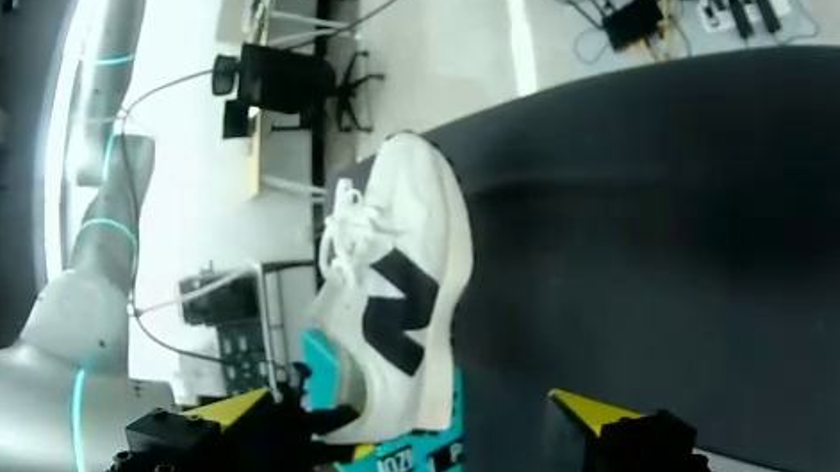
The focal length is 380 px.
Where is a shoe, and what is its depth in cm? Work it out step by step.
Location: (395, 262)
Endpoints: (325, 283), (459, 298)
Span in the image = √((459 − 325)² + (298 − 283)²) = 135 px
Real span ≈ 11.6 cm
Depth = focal length × real span ÷ span in the image = 380 × 11.6 ÷ 135 = 32.7 cm
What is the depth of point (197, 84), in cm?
261.1
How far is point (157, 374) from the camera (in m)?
2.603
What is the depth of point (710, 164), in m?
0.246
